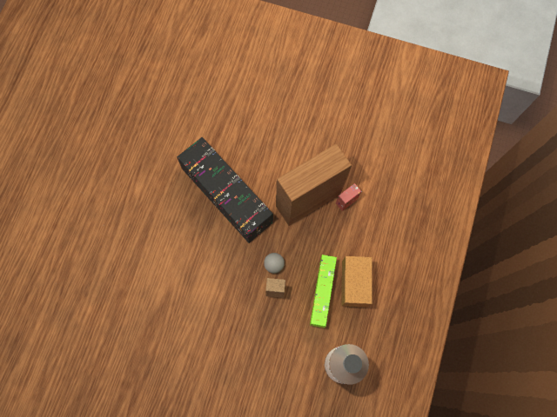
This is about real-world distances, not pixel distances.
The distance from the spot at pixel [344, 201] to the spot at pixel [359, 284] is 6 in.
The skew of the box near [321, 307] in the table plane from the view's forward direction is 8°.
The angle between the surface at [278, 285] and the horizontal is 0°.
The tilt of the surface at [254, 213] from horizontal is 0°.
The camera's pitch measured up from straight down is 16°.
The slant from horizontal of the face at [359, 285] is 0°.
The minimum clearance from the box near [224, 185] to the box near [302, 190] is 1 in.
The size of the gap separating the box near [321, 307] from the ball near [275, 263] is 3 in.
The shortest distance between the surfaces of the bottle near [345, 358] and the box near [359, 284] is 3 in.
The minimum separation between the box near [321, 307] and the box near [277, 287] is 2 in.
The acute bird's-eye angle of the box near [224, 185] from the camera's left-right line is 48°.
